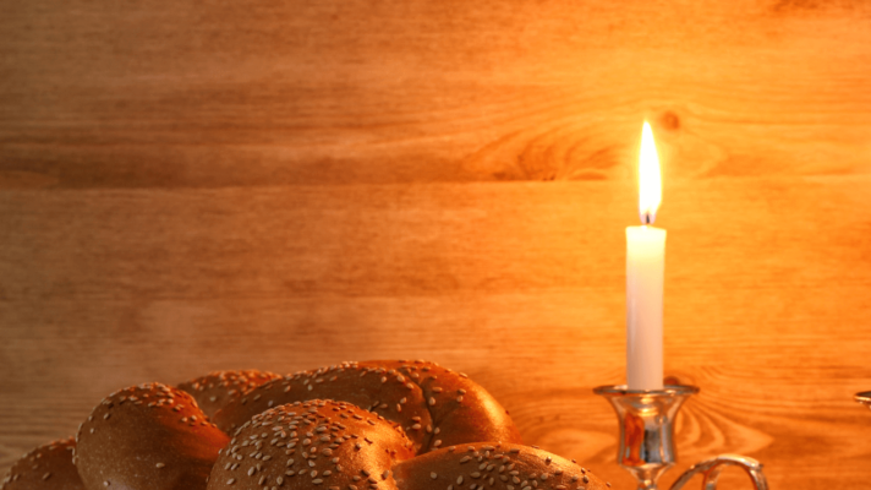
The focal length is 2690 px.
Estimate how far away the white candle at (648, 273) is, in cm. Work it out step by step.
Edges: (646, 122), (645, 390)
Real size ≈ 12.6 cm
Apparent size = sqrt((646 - 645)^2 + (390 - 122)^2) = 268 px
Distance from the camera = focal length * real size / apparent size = 2690 * 12.6 / 268 = 126.5 cm
